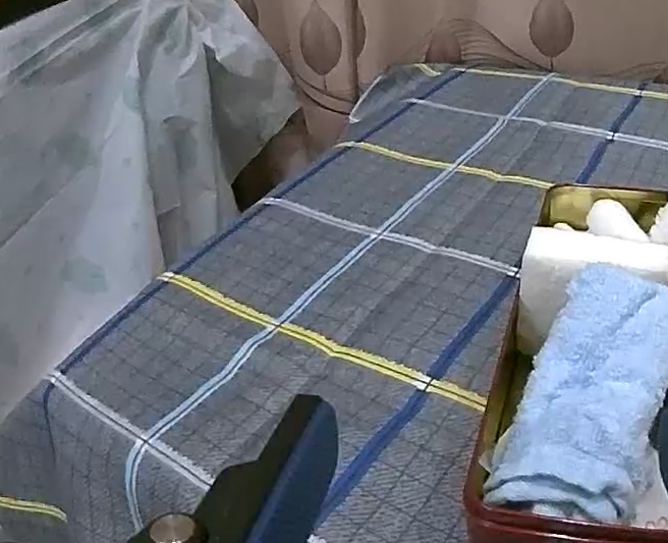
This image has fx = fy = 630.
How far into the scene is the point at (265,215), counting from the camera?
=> About 0.477 meters.
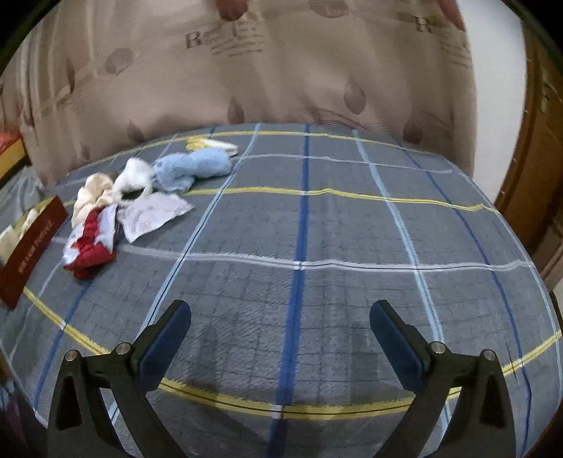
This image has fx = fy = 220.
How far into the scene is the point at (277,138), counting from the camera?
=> About 0.382 meters.
